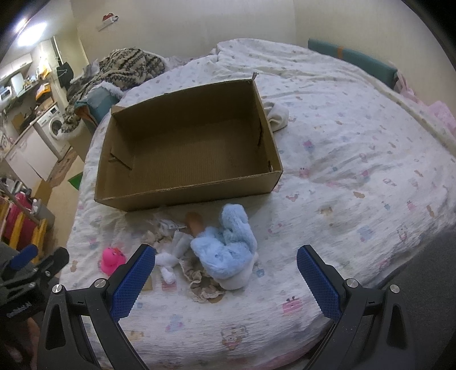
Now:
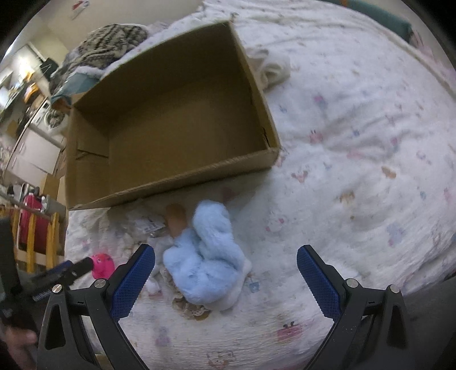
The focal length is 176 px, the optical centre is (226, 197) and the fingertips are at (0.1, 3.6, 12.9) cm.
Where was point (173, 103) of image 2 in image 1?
[195, 136]
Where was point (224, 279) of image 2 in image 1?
[243, 255]
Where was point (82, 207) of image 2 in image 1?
[111, 200]
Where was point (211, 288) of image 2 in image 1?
[233, 261]
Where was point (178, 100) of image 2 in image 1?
[199, 134]
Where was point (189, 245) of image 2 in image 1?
[212, 236]
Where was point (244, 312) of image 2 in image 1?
[253, 292]
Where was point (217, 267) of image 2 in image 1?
[239, 246]
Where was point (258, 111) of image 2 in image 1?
[266, 146]
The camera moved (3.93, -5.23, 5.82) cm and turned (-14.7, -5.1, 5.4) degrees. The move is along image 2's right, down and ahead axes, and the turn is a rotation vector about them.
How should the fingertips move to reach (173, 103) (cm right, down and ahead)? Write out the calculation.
In image 1: (195, 136)
Lens distortion: too large to triangulate
Estimated depth: about 24.7 cm
Right of the camera: about -8.6 cm
Down from the camera: about -15.3 cm
Offset = (right, down, depth) - fingertips = (-8.6, -15.3, 24.7) - (0.1, 3.6, 12.9) = (-8.7, -18.9, 11.8) cm
Would closing now pinch that exact spot? no
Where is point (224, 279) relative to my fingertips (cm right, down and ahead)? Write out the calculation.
In image 1: (243, 255)
Lens distortion: small
With the camera's turn undone = (243, 255) rotated by (14.7, 5.1, -5.4) degrees = (261, 206)
Shift in y = 206 - 279 = -73 px
Pixels from centre = 206 - 197 = 9 px
Depth = (focal length * move down - pixels from centre * move ahead) / shift = (176 * (-5.23) - 9 * 5.82) / (-73) = (-920.48 - 52.38) / (-73) = -972.86 / (-73) = 13.3 cm
Right of the camera: about -0.2 cm
Down from the camera: about 6.7 cm
Offset = (right, down, depth) - fingertips = (-0.2, 6.7, 13.3) - (0.1, 3.6, 12.9) = (-0.3, 3.1, 0.4) cm
Would closing now pinch that exact spot? no
